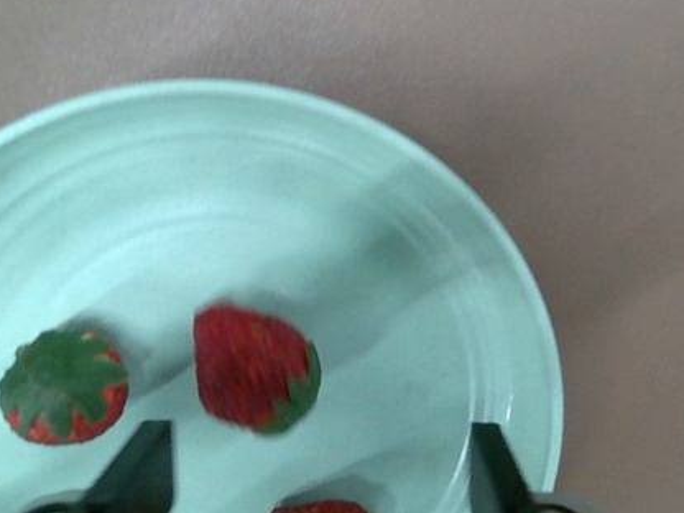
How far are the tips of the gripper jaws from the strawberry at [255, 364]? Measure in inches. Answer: About 1.2 inches.
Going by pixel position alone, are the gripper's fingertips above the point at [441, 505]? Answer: Yes.
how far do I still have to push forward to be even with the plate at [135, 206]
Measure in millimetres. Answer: About 18 millimetres.
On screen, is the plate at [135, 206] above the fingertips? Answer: Yes.
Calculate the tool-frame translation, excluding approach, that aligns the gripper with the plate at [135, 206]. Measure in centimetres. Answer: 5.3 centimetres left, 6.1 centimetres up.
